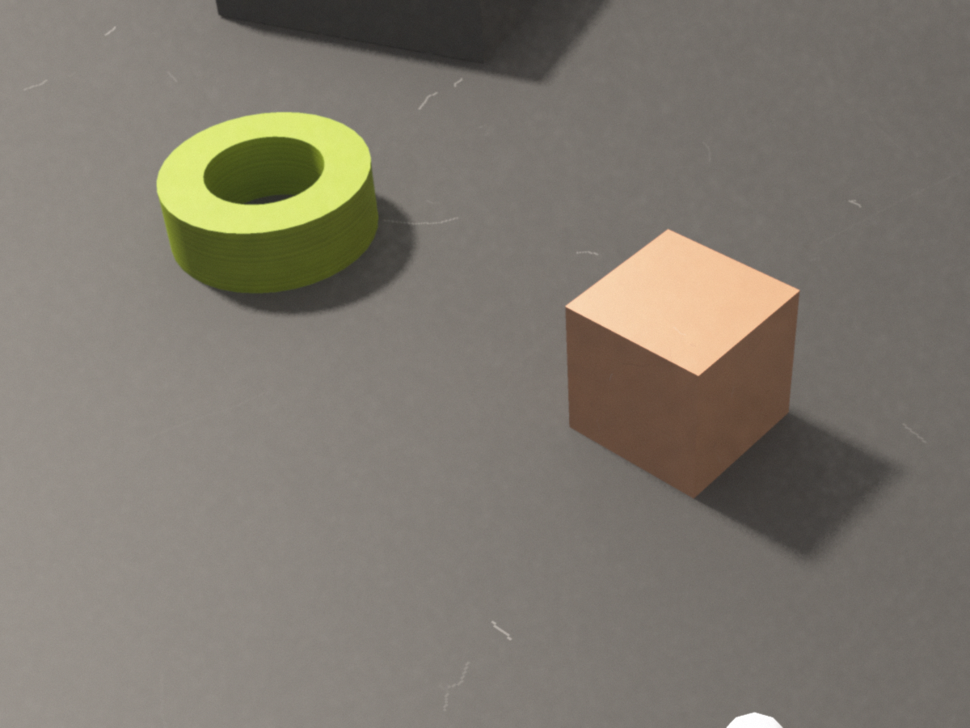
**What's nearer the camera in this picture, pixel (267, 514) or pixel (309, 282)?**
Closer: pixel (267, 514)

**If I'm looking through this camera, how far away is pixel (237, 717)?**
Around 29.9 centimeters.

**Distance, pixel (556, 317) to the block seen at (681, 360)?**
roughly 7.3 centimeters

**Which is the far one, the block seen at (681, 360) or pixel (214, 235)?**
Pixel (214, 235) is deeper.

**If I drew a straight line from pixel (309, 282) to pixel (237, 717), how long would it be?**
I get 13.5 centimeters.

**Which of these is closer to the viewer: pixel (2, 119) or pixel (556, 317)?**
Pixel (556, 317), I think.

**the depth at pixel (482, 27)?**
Roughly 47.1 centimeters.

